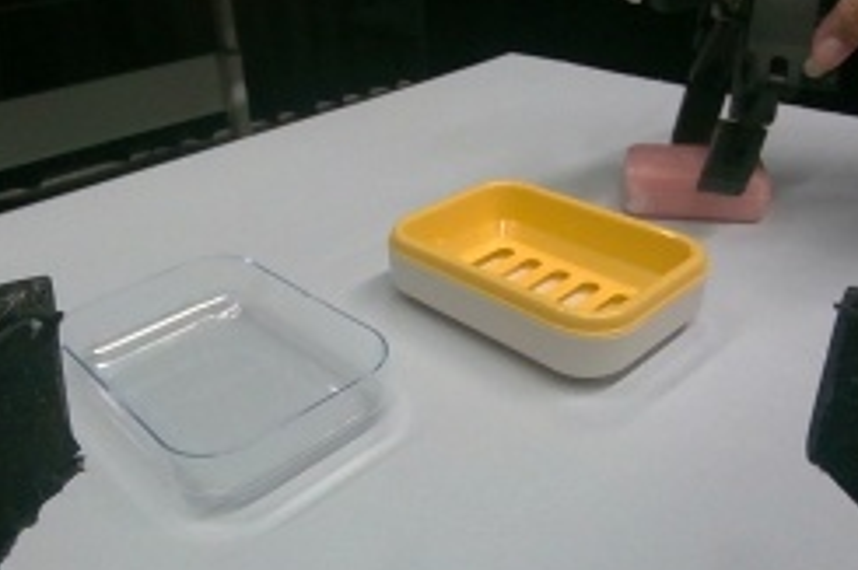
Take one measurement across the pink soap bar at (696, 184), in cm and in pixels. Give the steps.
Actual span ≈ 4.2 cm
Edges: (695, 220), (698, 150)
Span in pixels = √((698 − 695)² + (220 − 150)²) = 70 px
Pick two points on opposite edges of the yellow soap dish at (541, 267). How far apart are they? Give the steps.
Actual span ≈ 13.6 cm
Edges: (397, 230), (683, 322)
Span in pixels = √((683 − 397)² + (322 − 230)²) = 300 px
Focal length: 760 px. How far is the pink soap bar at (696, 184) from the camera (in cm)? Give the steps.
Distance from the camera = focal length × actual span ÷ span in pixels = 760 × 4.2 ÷ 70 = 45.6 cm
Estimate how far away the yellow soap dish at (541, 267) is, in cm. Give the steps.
Distance from the camera = focal length × actual span ÷ span in pixels = 760 × 13.6 ÷ 300 = 34.5 cm
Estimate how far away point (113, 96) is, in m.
1.872
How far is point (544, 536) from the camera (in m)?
0.246
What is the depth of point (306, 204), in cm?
48.5
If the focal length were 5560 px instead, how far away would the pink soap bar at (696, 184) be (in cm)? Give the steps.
Distance from the camera = focal length × actual span ÷ span in pixels = 5560 × 4.2 ÷ 70 = 333.6 cm
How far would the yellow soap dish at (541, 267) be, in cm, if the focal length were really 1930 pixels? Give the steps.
Distance from the camera = focal length × actual span ÷ span in pixels = 1930 × 13.6 ÷ 300 = 87.5 cm
